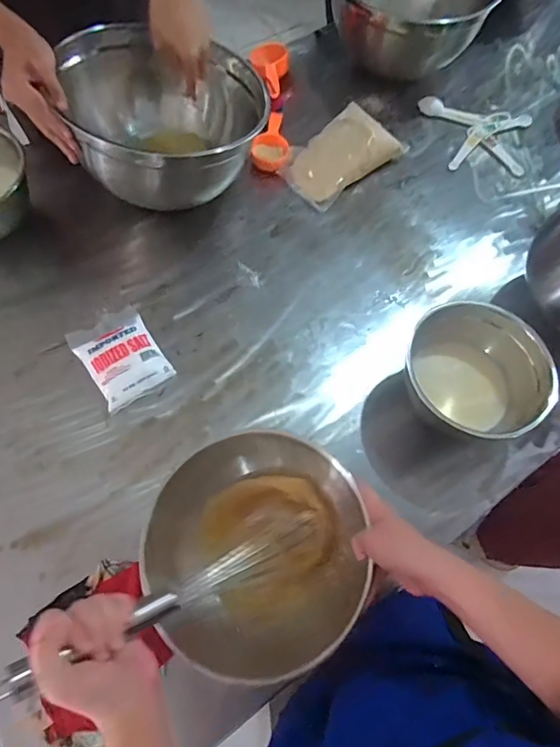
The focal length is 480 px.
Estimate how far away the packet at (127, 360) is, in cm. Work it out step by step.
Opposite edges: (101, 318), (148, 393)
True span ≈ 12.4 cm
Apparent span = √((148 - 101)² + (393 - 318)²) = 89 px
Distance = focal length · true span / apparent span = 480 · 12.4 / 89 = 66.9 cm
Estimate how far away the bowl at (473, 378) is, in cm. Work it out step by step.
Opposite edges: (404, 372), (557, 372)
True span ≈ 21.1 cm
Apparent span = 557 - 404 = 153 px
Distance = focal length · true span / apparent span = 480 · 21.1 / 153 = 66.2 cm
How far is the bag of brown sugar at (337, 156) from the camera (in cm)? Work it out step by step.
Opposite edges: (300, 197), (381, 124)
True span ≈ 19.0 cm
Apparent span = √((381 - 300)² + (197 - 124)²) = 109 px
Distance = focal length · true span / apparent span = 480 · 19.0 / 109 = 83.7 cm
